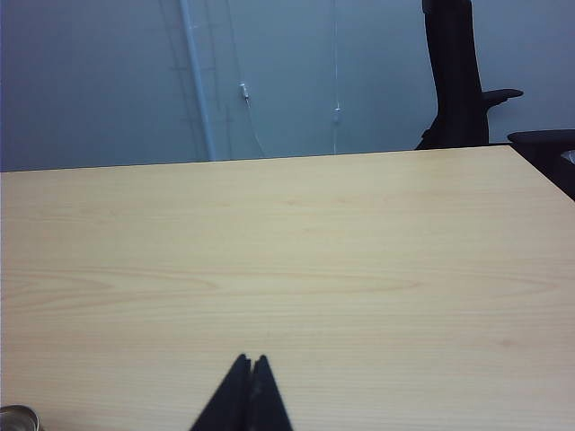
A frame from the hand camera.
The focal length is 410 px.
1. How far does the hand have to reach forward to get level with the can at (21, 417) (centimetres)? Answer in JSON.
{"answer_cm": 7.7}
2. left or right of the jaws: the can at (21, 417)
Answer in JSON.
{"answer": "left"}
